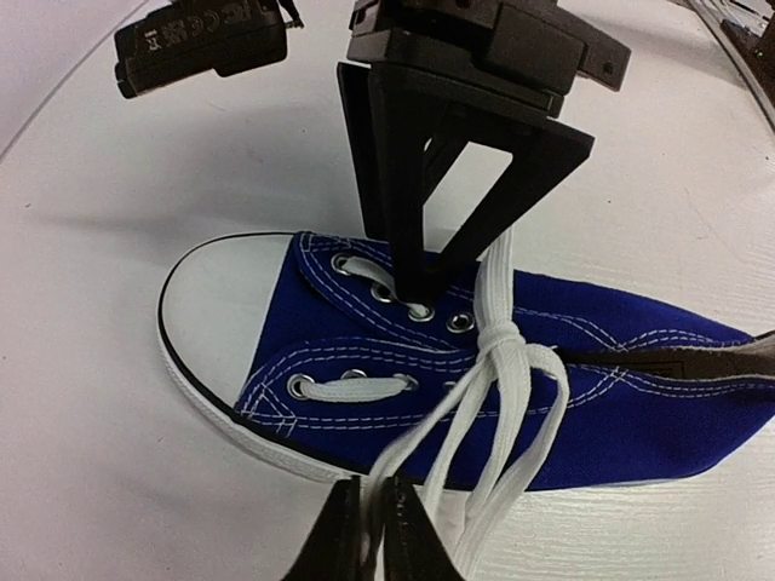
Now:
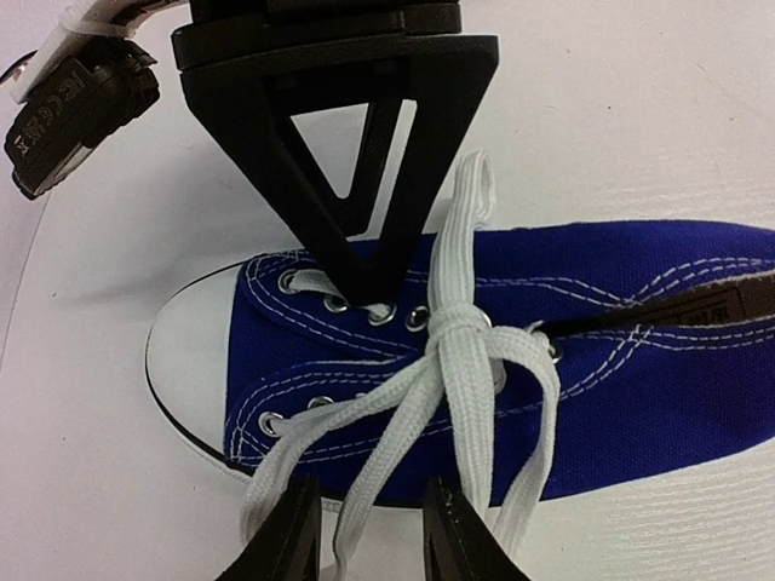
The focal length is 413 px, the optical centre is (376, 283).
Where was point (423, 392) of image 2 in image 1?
[471, 378]
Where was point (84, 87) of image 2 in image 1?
[249, 19]
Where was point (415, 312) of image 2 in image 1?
[456, 319]
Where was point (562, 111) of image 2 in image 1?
[572, 193]
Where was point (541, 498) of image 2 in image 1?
[527, 488]
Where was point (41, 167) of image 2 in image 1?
[164, 71]
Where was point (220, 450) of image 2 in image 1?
[231, 403]
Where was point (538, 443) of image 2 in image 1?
[534, 441]
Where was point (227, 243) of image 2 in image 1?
[246, 211]
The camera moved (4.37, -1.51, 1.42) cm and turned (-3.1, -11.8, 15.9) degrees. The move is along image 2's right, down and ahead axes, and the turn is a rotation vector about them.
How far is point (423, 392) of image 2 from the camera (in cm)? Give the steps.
In image 1: (471, 378)
Lens distortion: small
Without the rotation = (471, 378) rotated by (3.1, 11.8, -15.9) degrees = (586, 318)
Disparity in x = 586 - 423 = 163 px
Pixels from centre = 586 - 376 = 210 px
Depth = (focal length * move right - pixels from centre * move ahead) / disparity = (413 * 4.37 - 210 * 1.42) / 163 = (1804.81 - 298.2) / 163 = 1506.61 / 163 = 9.2 cm
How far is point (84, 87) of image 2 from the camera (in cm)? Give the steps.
In image 1: (249, 19)
Lens distortion: too large to triangulate
Estimated depth: about 8.3 cm
